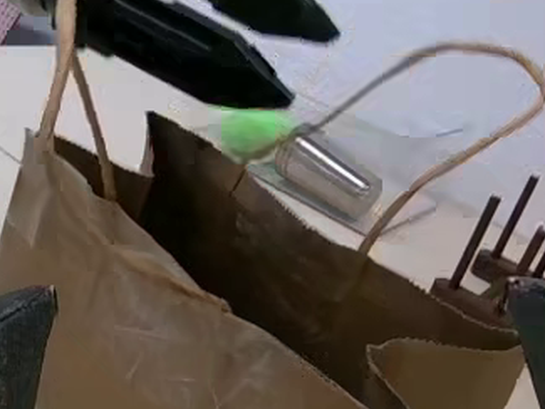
Tell me which of the surface at (166,56) and the surface at (193,222) sits nearer to the lens. Answer: surface at (166,56)
The surface at (166,56) and the surface at (129,379): distance (millimeters)? No need to be exact. Answer: 113
Tell me the distance from the camera to the surface at (195,245). (Unit: millimeters) No need to be exact. Answer: 297
